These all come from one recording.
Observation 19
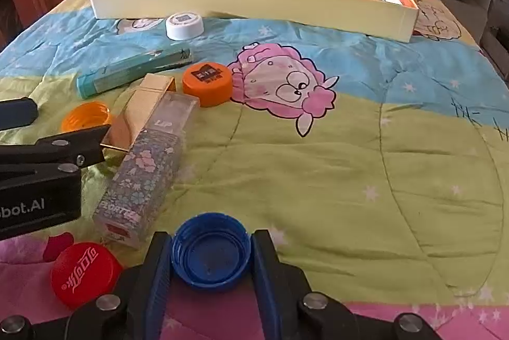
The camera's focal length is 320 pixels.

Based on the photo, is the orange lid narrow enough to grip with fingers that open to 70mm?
yes
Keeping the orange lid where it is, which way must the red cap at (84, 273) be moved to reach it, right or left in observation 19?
right
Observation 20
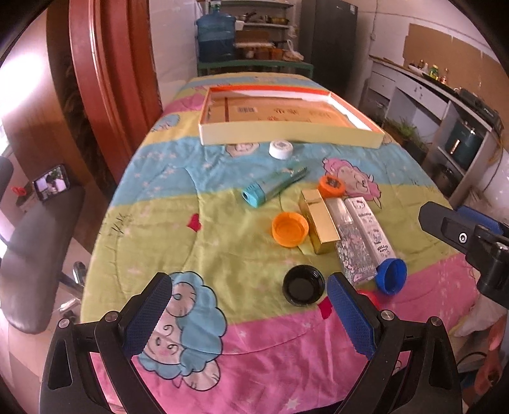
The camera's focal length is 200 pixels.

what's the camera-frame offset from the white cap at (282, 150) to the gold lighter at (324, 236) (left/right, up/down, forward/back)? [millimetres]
20mm to the right; 98mm down; 83mm back
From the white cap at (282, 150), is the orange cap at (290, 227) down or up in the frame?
down
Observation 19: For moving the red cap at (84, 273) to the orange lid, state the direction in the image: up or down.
up
